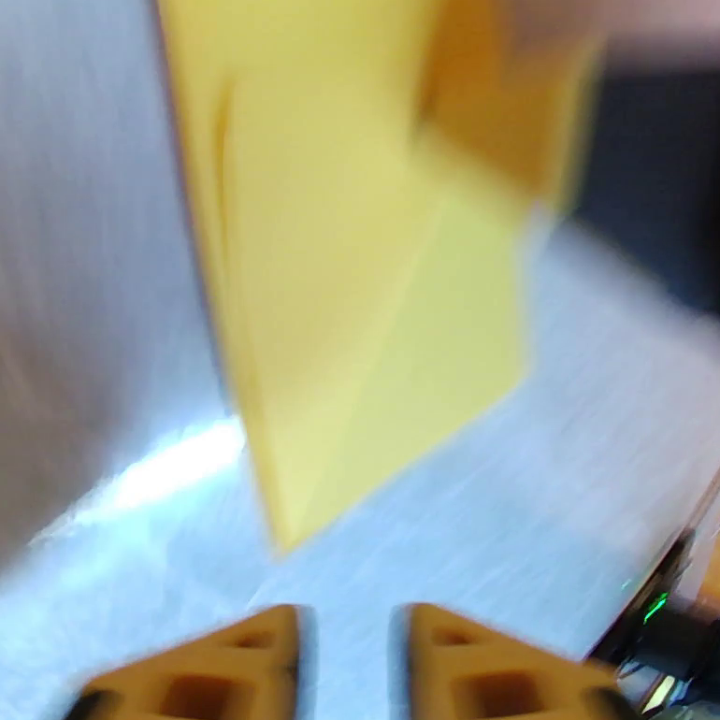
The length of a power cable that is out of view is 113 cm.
[request] Which way in the onboard image, up or down, gets the tool pointing at the point at (337, 178)?
[reply] up
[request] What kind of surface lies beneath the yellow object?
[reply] A shiny, silvery surface.
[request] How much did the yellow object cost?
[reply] The price of the yellow object cannot be determined from the photo.
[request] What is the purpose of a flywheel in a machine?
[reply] A flywheel stores rotational energy and helps to keep the machine's speed steady.
[request] How much left-right adjustment before the fingers are lined up with the point at (337, 178)? Report lengths in mm.
[reply] right by 8
[request] What forward distance along the approach axis separates the fingertips from the point at (337, 178)? Report lengths in mm.
[reply] 59
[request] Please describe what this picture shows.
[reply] A blurred, pointed yellow object appears above a shiny silvery surface, with two orange gripper jaws at the bottom edge and dark items at the right.
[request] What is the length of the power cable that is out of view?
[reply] The power cable is 113 cm long.
